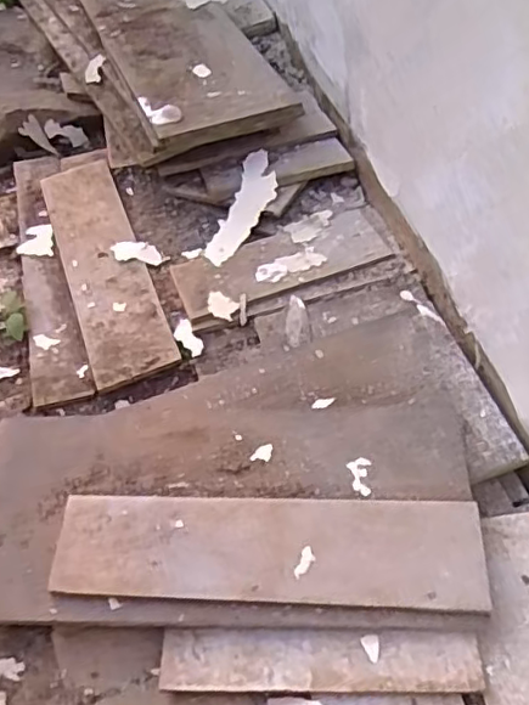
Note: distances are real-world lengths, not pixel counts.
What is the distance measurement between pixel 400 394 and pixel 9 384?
0.341 metres

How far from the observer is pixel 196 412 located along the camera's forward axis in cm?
55.0

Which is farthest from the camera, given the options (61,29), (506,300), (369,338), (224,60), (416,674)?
(61,29)

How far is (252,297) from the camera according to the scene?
62.5 centimetres

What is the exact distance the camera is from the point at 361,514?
1.587ft

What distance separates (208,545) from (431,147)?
0.345 metres

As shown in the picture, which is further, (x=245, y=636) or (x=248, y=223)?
(x=248, y=223)

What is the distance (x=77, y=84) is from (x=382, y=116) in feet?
1.328

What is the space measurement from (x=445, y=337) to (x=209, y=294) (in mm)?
205

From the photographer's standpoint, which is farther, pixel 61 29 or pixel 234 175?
pixel 61 29

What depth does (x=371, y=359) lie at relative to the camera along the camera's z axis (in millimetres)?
570

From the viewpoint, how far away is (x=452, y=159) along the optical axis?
0.521 m

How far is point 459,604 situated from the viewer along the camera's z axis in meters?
0.448

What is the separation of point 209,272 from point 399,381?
0.671 ft

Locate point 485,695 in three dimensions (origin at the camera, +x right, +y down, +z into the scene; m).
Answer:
(0.129, 0.199, 0.443)

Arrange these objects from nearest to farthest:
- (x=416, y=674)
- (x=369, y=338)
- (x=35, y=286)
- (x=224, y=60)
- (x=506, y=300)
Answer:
1. (x=416, y=674)
2. (x=506, y=300)
3. (x=369, y=338)
4. (x=35, y=286)
5. (x=224, y=60)

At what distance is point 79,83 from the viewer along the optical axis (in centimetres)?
81.3

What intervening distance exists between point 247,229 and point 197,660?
378 mm

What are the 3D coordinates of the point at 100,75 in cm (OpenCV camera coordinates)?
(-19.4, -32.7, 78.9)

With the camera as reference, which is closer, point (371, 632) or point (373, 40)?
point (371, 632)

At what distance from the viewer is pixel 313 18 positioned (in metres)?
0.732

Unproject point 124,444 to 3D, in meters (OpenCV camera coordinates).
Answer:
(-0.107, 0.069, 0.541)

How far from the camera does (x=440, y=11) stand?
48.5cm
